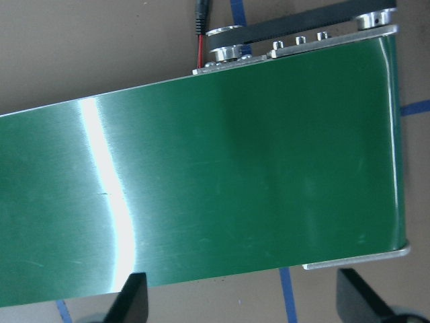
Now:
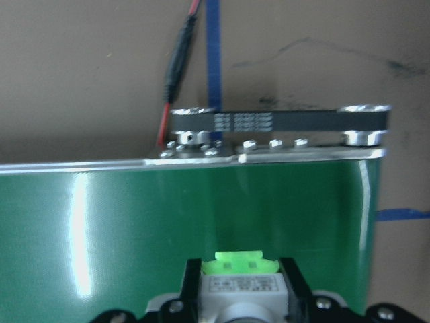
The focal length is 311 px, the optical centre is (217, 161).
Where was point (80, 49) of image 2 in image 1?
[120, 1]
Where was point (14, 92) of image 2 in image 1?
[72, 50]
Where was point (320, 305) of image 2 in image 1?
on the gripper
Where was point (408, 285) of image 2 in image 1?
out of view
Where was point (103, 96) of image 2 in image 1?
[145, 40]
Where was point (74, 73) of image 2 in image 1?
[118, 23]
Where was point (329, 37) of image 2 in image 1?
out of view
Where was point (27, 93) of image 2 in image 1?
[83, 49]
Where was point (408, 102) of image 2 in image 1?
out of view
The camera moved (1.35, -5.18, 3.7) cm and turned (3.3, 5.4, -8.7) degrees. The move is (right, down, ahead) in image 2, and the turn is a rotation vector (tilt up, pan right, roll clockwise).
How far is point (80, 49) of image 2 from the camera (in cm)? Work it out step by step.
Match in image 1: (120, 1)
Lens distortion: small
With the camera's turn undone = (120, 1) rotated by (-3.3, -5.4, 8.7) degrees = (115, 4)
Shift in y = 4 − 49 = -45 px
Pixels from centre = 4 − 161 = -157 px
Depth = (focal length × move down − pixels from centre × move ahead) ÷ shift = (311 × (-5.18) − (-157) × 3.7) ÷ (-45) = (-1610.98 − (-580.9)) ÷ (-45) = -1030.08 ÷ (-45) = 22.9 cm
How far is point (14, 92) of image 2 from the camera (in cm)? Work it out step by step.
Match in image 1: (72, 50)
Lens distortion: small
With the camera's turn undone = (72, 50) rotated by (-3.3, -5.4, 8.7) degrees = (56, 42)
Shift in y = 42 − 92 = -50 px
Pixels from centre = 42 − 161 = -119 px
Depth = (focal length × move down − pixels from centre × move ahead) ÷ shift = (311 × (-5.18) − (-119) × 3.7) ÷ (-50) = (-1610.98 − (-440.3)) ÷ (-50) = -1170.68 ÷ (-50) = 23.4 cm
